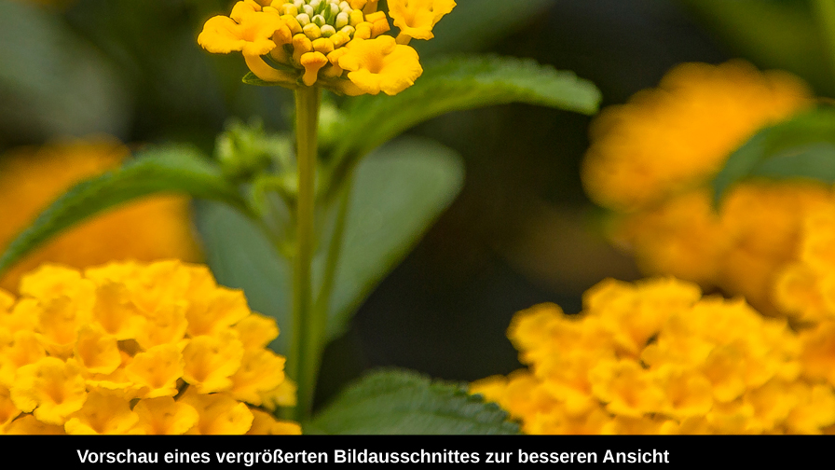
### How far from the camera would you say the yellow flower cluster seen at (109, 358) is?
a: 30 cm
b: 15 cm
b

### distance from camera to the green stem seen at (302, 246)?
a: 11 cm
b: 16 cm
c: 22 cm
b

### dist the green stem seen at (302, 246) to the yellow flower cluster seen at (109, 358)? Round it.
2 cm

